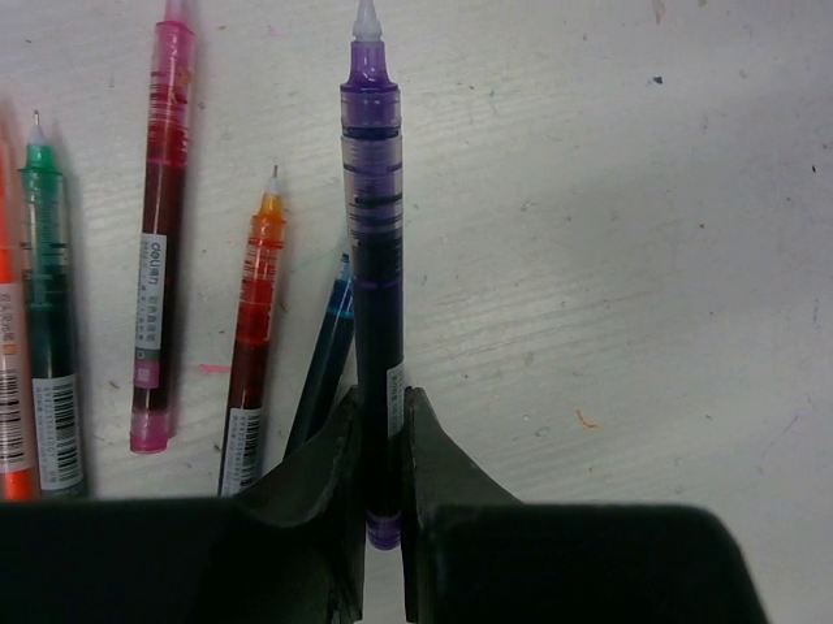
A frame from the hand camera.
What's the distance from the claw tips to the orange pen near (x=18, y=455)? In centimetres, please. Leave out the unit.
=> 9.8
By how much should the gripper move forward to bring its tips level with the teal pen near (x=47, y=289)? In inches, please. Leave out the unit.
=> 0.3
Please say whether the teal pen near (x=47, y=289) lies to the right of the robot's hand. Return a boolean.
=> False
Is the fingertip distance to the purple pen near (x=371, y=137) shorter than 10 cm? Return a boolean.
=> True
